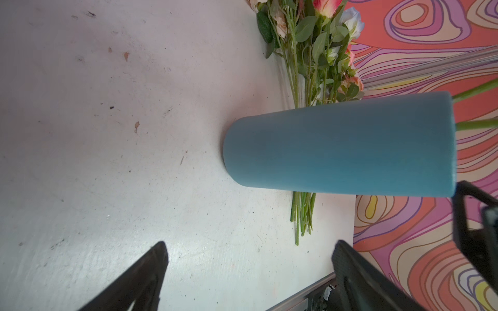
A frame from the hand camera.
Input: Fingertips to the blue vase at (x=339, y=145), what's the distance, in millimetres? Answer in JSON.
Output: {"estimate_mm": 101}
